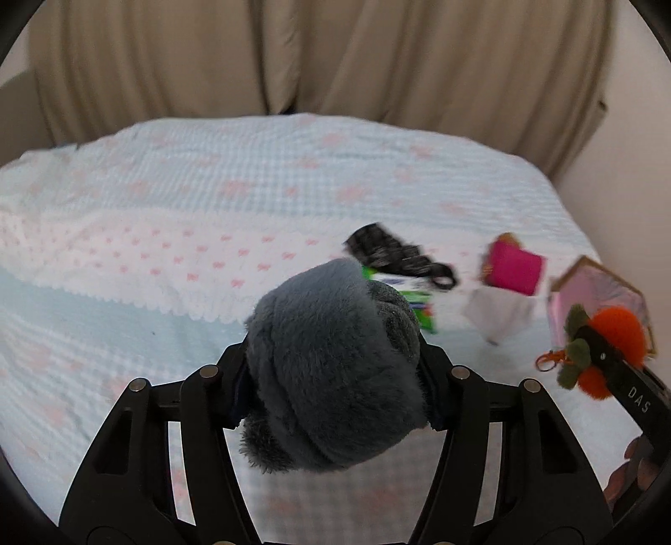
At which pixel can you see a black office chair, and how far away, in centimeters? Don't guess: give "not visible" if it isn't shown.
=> not visible
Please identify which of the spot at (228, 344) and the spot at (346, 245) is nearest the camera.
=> the spot at (228, 344)
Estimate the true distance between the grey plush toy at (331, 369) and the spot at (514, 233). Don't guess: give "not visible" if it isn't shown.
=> 54.4 cm
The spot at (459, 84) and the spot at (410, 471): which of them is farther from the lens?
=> the spot at (459, 84)
